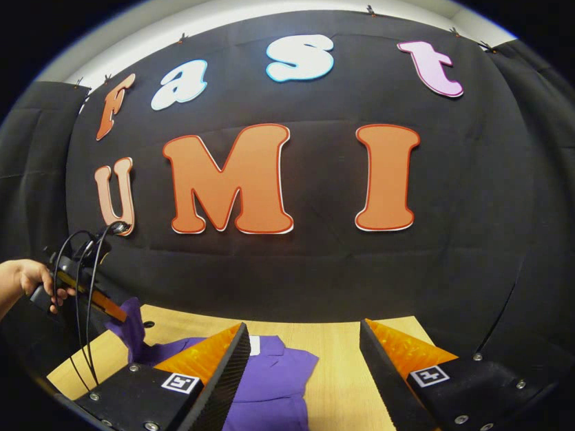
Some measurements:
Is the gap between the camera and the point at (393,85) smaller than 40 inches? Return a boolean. true
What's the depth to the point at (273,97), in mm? 466 millimeters
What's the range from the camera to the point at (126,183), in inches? 23 inches
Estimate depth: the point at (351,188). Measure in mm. 497 millimeters
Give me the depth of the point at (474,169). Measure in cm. 43 centimeters
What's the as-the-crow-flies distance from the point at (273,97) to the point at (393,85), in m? 0.30 meters
